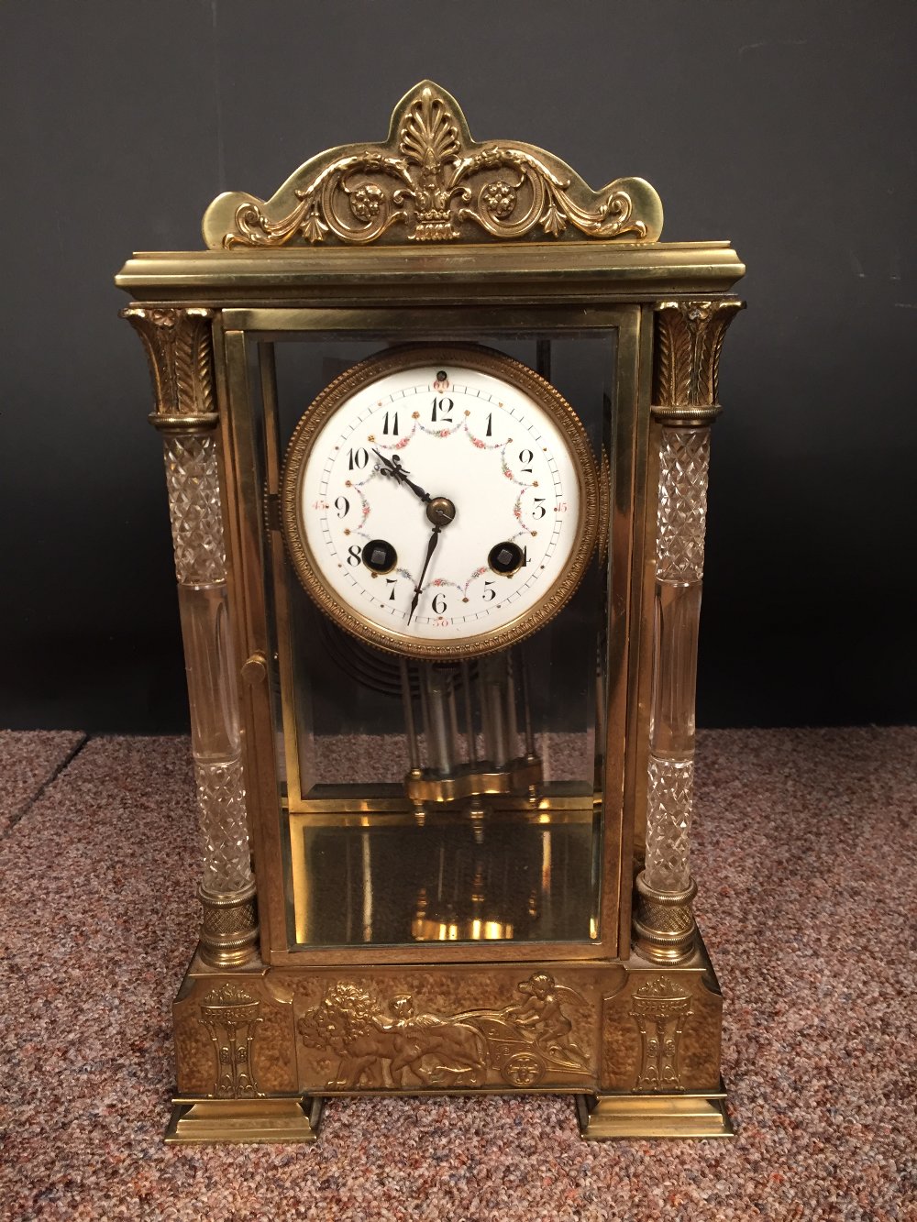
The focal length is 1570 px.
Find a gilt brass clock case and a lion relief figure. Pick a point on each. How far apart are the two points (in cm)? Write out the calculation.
Gilt brass clock case: pixel (389, 748), depth ≈ 62.7 cm
Lion relief figure: pixel (392, 1042), depth ≈ 62.6 cm
Difference across the image ≈ 11.7 cm
Depth difference = 62.7 - 62.6 = 0.1 cm
Total distance = √(difference across the image² + depth difference²) = √(11.7² + 0.1²) = 11.7 cm
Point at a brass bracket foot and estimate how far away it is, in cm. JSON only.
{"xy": [245, 1119], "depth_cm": 62.4}
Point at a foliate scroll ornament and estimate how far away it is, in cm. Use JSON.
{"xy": [432, 191], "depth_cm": 56.0}
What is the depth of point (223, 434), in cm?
57.1
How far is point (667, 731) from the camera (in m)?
0.595
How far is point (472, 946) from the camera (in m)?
0.617
